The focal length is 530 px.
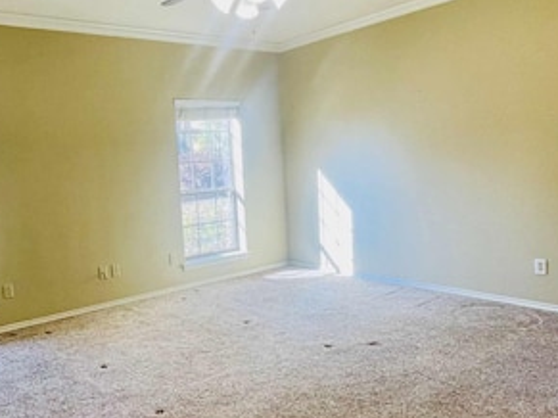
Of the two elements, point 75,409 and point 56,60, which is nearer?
point 75,409

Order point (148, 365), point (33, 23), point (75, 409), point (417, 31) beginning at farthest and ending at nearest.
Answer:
point (417, 31) > point (33, 23) > point (148, 365) > point (75, 409)

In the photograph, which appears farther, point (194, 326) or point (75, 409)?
point (194, 326)

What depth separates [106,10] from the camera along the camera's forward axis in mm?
4340

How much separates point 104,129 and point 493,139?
132 inches

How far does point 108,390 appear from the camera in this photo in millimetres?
3087

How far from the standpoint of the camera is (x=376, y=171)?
18.2 ft

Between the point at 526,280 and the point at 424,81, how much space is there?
1.89 metres

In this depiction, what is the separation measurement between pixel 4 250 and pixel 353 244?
3.49m

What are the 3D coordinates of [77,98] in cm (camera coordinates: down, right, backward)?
(-100, -185, -461)

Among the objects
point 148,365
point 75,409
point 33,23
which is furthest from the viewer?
point 33,23

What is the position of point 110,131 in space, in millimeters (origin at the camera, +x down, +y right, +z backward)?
(-736, -1625, -4855)

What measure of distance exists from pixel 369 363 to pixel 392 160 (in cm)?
244

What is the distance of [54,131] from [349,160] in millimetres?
3000

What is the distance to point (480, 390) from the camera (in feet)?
10.3

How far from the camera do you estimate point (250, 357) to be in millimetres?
3625

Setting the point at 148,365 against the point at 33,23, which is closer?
the point at 148,365

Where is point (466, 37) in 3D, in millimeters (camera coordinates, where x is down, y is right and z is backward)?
(-1423, 1496, -4791)

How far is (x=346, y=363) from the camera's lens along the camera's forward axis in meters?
3.53

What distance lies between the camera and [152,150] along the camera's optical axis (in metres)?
5.20

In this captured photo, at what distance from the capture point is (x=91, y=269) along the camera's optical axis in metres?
4.74

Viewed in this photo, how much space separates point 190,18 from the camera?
4.85 m

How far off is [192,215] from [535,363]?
3.42 metres
